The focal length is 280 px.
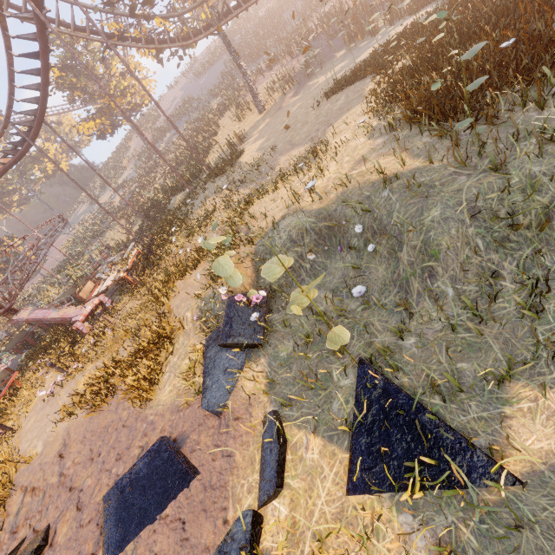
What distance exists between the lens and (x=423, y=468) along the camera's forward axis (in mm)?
2576

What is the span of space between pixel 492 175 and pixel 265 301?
4007 mm

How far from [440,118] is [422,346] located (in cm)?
391

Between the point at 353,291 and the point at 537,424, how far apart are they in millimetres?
2364

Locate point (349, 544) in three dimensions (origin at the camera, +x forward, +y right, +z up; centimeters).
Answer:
(254, 65, -244)

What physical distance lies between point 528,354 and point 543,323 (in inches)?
16.6

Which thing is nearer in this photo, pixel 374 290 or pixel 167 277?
pixel 374 290

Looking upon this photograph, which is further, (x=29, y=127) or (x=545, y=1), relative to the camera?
(x=29, y=127)

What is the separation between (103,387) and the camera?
6914mm

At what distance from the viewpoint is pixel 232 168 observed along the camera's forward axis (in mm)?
15500

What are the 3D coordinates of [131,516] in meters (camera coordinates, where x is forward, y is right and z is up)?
(4.11, -2.16, -3.53)

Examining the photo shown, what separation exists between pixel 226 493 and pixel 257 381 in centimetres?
149

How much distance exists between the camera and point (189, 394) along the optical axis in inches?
212

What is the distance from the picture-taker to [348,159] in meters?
6.30

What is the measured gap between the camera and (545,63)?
13.1 ft

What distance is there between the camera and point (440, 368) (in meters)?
3.13

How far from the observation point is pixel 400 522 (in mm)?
2445

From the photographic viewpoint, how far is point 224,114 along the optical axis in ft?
108

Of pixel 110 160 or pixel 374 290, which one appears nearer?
pixel 374 290

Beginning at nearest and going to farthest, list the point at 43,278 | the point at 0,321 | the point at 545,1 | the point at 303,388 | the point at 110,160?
1. the point at 303,388
2. the point at 545,1
3. the point at 0,321
4. the point at 43,278
5. the point at 110,160

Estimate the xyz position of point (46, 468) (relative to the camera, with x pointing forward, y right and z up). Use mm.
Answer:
(5984, -4984, -4124)

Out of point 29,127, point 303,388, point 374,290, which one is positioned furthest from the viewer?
point 29,127

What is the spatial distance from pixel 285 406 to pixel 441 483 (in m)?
1.89
